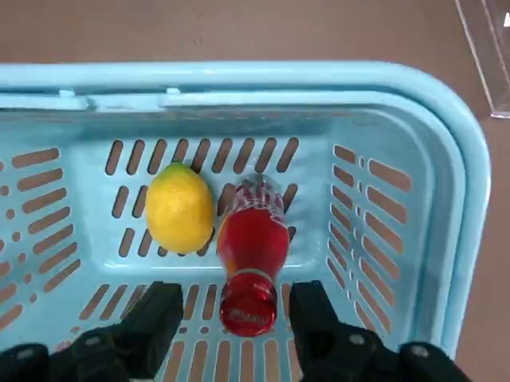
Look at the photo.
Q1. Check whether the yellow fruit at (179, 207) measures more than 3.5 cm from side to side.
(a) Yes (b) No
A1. a

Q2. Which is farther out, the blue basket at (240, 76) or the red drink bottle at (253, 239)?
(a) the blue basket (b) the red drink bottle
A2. b

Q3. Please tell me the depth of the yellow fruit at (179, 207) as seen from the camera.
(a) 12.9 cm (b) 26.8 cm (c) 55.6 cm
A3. b

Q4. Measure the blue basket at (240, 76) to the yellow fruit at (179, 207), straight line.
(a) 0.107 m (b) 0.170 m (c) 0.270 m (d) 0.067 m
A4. b

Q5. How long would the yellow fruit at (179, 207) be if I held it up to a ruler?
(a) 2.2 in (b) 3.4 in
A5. b

